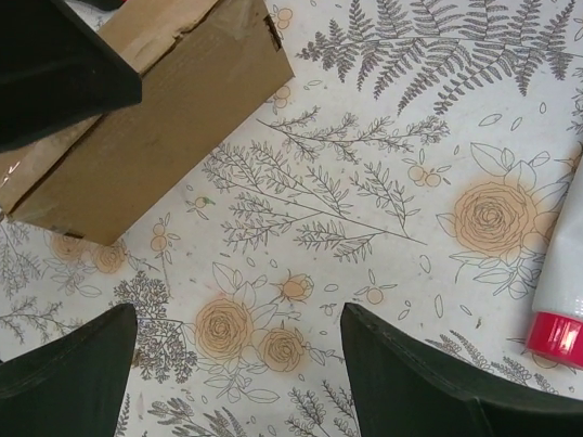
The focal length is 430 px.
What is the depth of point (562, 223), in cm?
20.7
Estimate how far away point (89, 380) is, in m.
0.104
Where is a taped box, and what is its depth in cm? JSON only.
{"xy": [206, 53], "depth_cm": 22.6}
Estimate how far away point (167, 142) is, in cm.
26.4
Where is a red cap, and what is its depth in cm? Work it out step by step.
Pixel: (558, 338)
Edge pixels: (555, 360), (568, 318)
Apparent size = √((568 − 555)² + (360 − 318)²) = 44 px
Real size ≈ 2.0 cm
Distance = focal length × real size ÷ apparent size = 430 × 2.0 ÷ 44 = 19.5 cm
